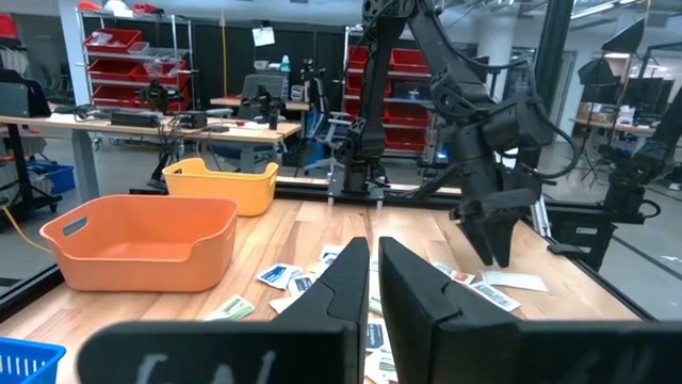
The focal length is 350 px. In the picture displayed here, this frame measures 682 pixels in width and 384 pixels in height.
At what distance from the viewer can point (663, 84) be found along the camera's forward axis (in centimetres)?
435.9

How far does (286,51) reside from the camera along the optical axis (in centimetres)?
460.3

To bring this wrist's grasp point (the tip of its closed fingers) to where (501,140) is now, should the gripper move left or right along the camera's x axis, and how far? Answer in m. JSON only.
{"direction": "right", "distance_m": 0.206}

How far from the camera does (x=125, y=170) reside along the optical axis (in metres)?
3.47

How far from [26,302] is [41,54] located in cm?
539.7

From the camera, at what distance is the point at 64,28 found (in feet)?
13.31

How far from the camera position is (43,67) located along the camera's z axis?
4.22 meters

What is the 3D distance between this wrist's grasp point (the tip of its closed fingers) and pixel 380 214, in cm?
61.0

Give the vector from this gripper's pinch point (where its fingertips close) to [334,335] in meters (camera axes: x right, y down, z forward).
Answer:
(-0.011, -0.005, -0.074)

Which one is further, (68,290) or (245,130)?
(245,130)

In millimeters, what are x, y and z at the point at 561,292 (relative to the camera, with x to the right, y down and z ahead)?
(299, 134, 470)

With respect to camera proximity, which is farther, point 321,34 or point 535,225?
point 321,34

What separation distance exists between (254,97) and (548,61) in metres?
2.10

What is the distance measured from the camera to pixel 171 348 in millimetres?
34

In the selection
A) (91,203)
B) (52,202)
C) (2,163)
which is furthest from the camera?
(52,202)

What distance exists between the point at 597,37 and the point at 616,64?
1.939ft

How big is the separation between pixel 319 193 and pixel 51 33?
522.9 cm

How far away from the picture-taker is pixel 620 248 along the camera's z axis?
269.5cm

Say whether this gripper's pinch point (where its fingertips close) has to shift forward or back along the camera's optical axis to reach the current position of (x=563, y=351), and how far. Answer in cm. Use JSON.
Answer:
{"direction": "back", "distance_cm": 7.6}

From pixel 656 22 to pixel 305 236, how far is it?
5.97 meters

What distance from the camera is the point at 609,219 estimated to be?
0.76 m

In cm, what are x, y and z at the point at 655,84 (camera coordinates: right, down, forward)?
(403.7, -142.7, 441.9)

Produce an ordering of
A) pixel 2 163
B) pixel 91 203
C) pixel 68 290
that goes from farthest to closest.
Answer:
pixel 2 163
pixel 91 203
pixel 68 290

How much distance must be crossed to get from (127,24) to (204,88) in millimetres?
1189

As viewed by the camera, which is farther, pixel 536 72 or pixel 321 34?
pixel 321 34

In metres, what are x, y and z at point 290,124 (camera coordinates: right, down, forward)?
(-0.397, -0.527, 2.567)

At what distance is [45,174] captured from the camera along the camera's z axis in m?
2.83
